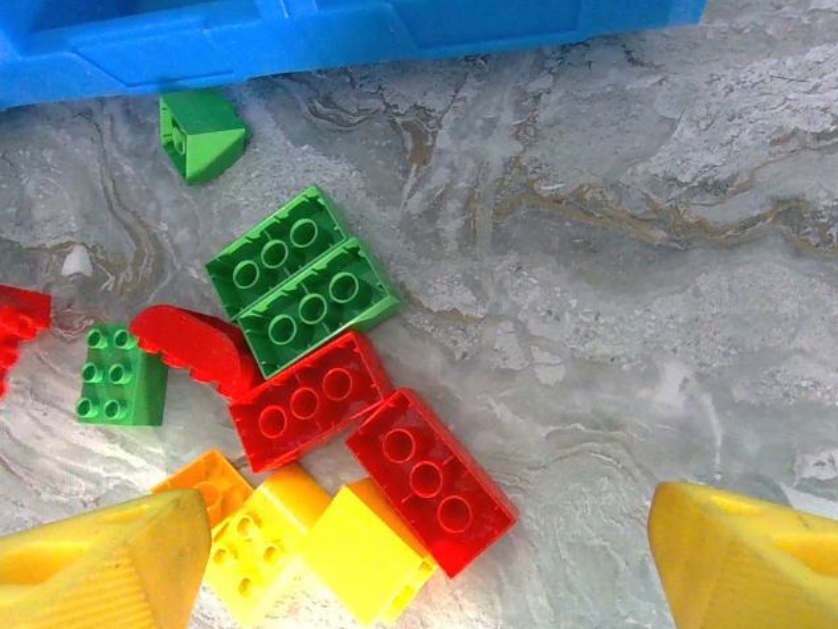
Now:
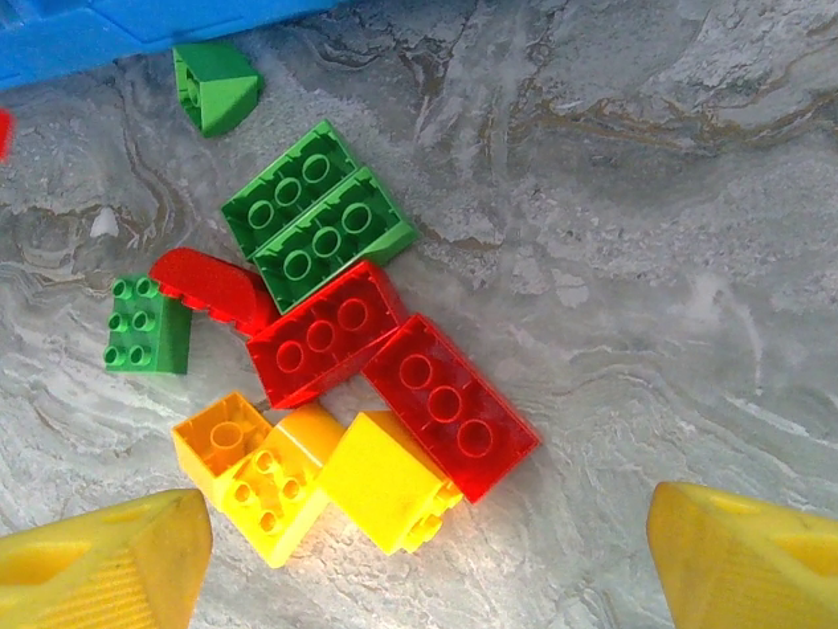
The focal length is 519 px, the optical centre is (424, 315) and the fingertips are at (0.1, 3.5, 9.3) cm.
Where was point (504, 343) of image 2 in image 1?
[483, 416]
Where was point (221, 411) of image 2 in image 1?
[199, 469]
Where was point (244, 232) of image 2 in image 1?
[229, 291]
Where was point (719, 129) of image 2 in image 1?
[690, 224]
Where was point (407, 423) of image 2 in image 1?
[388, 495]
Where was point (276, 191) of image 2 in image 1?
[262, 251]
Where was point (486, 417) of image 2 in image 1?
[465, 494]
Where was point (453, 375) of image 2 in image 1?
[435, 451]
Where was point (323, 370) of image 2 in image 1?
[307, 438]
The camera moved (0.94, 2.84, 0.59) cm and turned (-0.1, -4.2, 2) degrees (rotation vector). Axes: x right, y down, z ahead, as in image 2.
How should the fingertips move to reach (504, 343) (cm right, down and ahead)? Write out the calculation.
In image 1: (483, 416)
Lens distortion: small
Corrected for the turn = (483, 416) rotated by (0.1, 4.2, -2) degrees = (525, 413)
Disparity in y = 413 − 343 = 70 px
Pixels from centre = 413 − 315 = 98 px
Depth = (focal length × move down − pixels from centre × move ahead) / disparity = (519 × 2.84 − 98 × 0.59) / 70 = (1473.96 − 57.82) / 70 = 1416.14 / 70 = 20.2 cm
Right of the camera = (x − centre x) × depth / focal length = (504 − 424) × 20.2 / 519 = 3.1 cm
Down from the camera = (y − centre y) × depth / focal length = (343 − 315) × 20.2 / 519 = 1.1 cm
From the fingertips = (right, down, depth) − fingertips = (3.1, 1.1, 20.2) − (0.1, 3.5, 9.3) = (3.0, -2.4, 10.9) cm
Between the fingers? no
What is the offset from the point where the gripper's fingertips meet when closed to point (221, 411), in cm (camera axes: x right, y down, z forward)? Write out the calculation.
In image 1: (199, 469)
Lens distortion: small
Corrected for the turn = (199, 469) rotated by (0.1, 4.2, -2) degrees = (248, 471)
Disparity in y = 471 − 411 = 60 px
Pixels from centre = 471 − 315 = 156 px
Depth = (focal length × move down − pixels from centre × move ahead) / disparity = (519 × 2.84 − 156 × 0.59) / 60 = (1473.96 − 92.04) / 60 = 1381.92 / 60 = 23.0 cm
Right of the camera = (x − centre x) × depth / focal length = (221 − 424) × 23.0 / 519 = -9.0 cm
Down from the camera = (y − centre y) × depth / focal length = (411 − 315) × 23.0 / 519 = 4.3 cm
From the fingertips = (right, down, depth) − fingertips = (-9.0, 4.3, 23.0) − (0.1, 3.5, 9.3) = (-9.1, 0.8, 13.7) cm
Between the fingers? no
